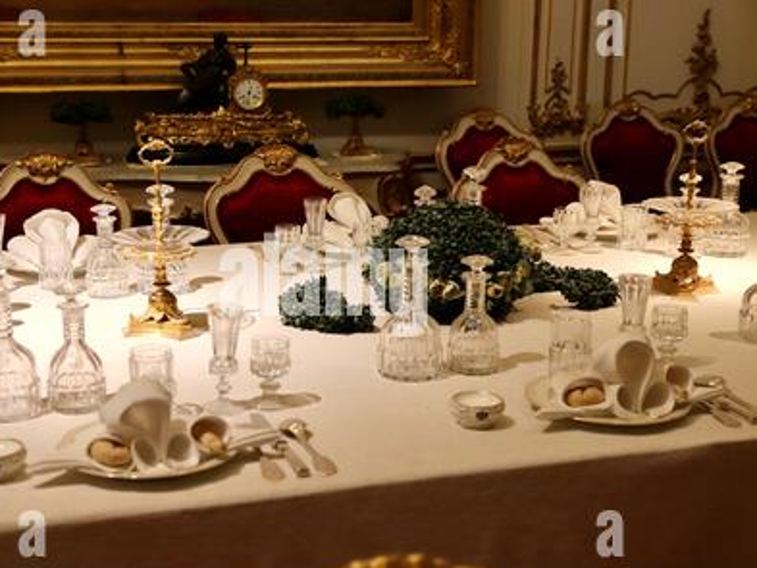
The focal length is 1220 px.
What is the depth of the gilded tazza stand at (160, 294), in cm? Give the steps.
Opposite edges: (159, 138), (159, 334)
Physical size ≈ 29.3 cm
Size in pixels = 334 - 138 = 196 px
Depth = focal length × physical size / size in pixels = 1220 × 29.3 / 196 = 182.4 cm
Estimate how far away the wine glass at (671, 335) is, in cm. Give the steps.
Opposite edges: (670, 302), (669, 361)
Physical size ≈ 8.7 cm
Size in pixels = √((670 - 669)² + (361 - 302)²) = 59 px
Depth = focal length × physical size / size in pixels = 1220 × 8.7 / 59 = 179.9 cm
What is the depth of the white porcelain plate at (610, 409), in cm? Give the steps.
Opposite edges: (524, 391), (692, 408)
Physical size ≈ 19.6 cm
Size in pixels = √((692 - 524)² + (408 - 391)²) = 169 px
Depth = focal length × physical size / size in pixels = 1220 × 19.6 / 169 = 141.5 cm
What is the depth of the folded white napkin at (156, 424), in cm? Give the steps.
Opposite edges: (129, 381), (173, 470)
Physical size ≈ 10.6 cm
Size in pixels = √((173 - 129)² + (470 - 381)²) = 99 px
Depth = focal length × physical size / size in pixels = 1220 × 10.6 / 99 = 130.6 cm
